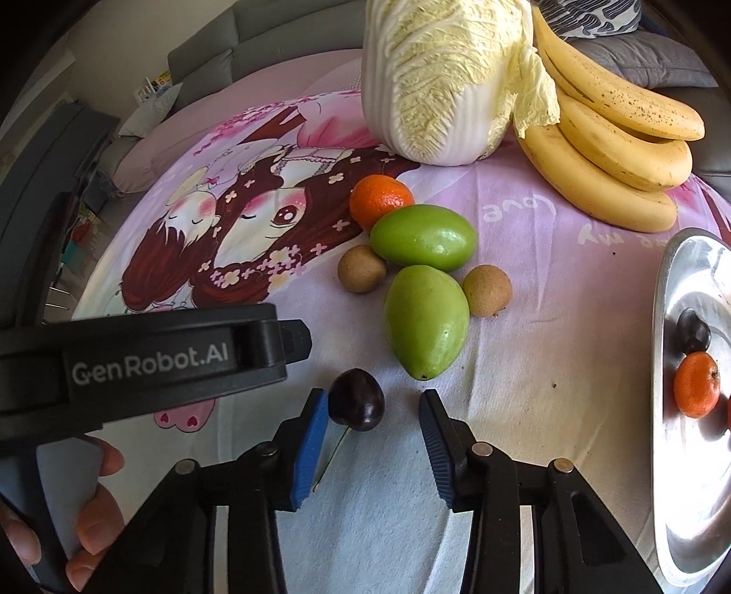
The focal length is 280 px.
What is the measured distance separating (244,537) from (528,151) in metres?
0.23

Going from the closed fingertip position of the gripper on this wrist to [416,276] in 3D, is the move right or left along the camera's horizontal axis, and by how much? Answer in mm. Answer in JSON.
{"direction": "right", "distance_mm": 19}

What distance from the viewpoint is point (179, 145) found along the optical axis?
583 mm

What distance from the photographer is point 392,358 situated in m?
0.14

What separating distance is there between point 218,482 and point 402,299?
97 mm

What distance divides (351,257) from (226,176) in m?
0.21

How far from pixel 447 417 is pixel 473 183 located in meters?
0.16

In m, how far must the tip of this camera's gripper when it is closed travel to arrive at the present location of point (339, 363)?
0.03

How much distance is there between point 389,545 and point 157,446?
16.6 cm

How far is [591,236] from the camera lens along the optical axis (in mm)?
136

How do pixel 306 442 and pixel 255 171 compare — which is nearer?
pixel 306 442

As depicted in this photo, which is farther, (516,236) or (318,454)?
(516,236)

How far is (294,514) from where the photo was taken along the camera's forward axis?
0.11 m

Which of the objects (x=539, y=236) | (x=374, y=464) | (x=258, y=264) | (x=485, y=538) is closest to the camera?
(x=485, y=538)

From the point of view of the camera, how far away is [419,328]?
0.357 feet

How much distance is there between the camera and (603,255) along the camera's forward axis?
0.13 m

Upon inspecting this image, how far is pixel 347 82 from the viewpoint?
1.189 ft

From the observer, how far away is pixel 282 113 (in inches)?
12.34

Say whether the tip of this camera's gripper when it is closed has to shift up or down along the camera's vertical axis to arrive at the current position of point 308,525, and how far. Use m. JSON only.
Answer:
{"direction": "down", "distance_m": 0.062}

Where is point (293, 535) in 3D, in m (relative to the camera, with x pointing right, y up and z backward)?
(-0.038, -0.106, -0.106)

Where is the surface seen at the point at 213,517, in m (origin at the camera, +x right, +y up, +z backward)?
(-0.046, -0.057, -0.057)

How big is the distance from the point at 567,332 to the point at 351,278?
0.386 ft

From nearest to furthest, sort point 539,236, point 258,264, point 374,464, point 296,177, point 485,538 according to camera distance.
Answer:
point 485,538
point 374,464
point 539,236
point 258,264
point 296,177

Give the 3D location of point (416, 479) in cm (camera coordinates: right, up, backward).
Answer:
(2.0, -6.9, -10.9)

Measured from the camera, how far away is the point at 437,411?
0.322 ft

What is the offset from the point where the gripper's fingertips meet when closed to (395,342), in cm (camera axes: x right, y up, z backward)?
(0.9, 2.8, 1.5)

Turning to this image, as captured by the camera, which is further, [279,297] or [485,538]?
[279,297]
